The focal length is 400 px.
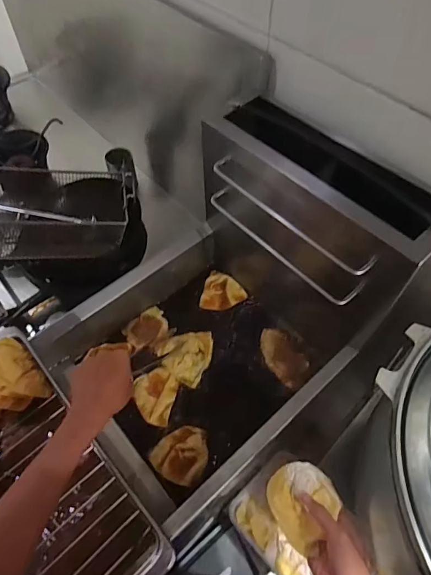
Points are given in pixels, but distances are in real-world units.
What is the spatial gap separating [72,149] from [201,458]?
4.664 feet

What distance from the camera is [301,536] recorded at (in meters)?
0.51

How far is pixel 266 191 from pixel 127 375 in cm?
41.1

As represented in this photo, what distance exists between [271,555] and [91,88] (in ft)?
5.30

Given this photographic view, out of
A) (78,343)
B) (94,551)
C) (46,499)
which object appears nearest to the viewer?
(46,499)

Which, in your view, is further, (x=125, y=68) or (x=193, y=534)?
(x=125, y=68)

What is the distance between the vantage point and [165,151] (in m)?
1.22

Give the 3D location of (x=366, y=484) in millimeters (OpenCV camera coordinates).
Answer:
(239, 312, 664)

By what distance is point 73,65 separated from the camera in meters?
1.49

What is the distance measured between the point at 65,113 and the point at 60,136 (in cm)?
9.2

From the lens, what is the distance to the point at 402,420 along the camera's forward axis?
0.53 meters

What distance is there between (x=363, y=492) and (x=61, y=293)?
0.78 metres

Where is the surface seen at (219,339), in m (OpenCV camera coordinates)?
(0.007, 0.104, 0.828)

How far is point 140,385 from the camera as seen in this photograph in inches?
30.30

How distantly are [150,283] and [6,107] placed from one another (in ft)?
3.34

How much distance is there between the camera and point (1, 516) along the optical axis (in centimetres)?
40.5

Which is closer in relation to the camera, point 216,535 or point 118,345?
point 118,345

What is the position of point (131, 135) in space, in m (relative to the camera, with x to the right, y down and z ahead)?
(-0.309, -0.557, 1.442)

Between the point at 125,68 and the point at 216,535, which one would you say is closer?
the point at 216,535

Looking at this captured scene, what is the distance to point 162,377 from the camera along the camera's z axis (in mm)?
784

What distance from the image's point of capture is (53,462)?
17.54 inches

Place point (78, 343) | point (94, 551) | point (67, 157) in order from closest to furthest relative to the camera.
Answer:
point (94, 551)
point (78, 343)
point (67, 157)

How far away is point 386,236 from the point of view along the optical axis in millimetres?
517
